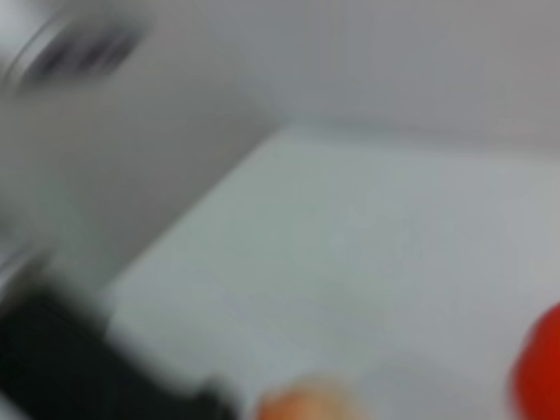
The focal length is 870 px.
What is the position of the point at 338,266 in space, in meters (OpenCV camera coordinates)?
(0.045, 0.044, 0.678)

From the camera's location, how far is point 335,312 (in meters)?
0.631

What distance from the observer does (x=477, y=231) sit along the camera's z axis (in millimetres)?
616

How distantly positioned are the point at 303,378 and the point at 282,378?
0.021 m

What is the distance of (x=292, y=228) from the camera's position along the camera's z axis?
0.764 m

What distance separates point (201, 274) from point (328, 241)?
0.449 ft

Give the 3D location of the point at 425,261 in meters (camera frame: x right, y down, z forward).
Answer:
(0.102, 0.037, 0.622)

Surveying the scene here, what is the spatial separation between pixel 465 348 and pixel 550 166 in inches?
6.40

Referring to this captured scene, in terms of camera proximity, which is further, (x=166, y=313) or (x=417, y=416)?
(x=166, y=313)

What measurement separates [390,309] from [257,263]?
0.177 m

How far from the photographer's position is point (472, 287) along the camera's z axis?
1.876ft

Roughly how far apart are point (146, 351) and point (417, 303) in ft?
0.841

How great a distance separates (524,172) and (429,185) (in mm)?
82

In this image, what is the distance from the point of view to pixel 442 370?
528 millimetres

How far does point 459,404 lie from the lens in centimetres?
49.8

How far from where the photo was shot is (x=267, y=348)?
64.1cm

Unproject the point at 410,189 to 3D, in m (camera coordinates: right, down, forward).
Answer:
(0.104, -0.016, 0.707)

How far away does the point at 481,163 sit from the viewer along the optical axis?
2.200 feet

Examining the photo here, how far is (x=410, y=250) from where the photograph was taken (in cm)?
64.3
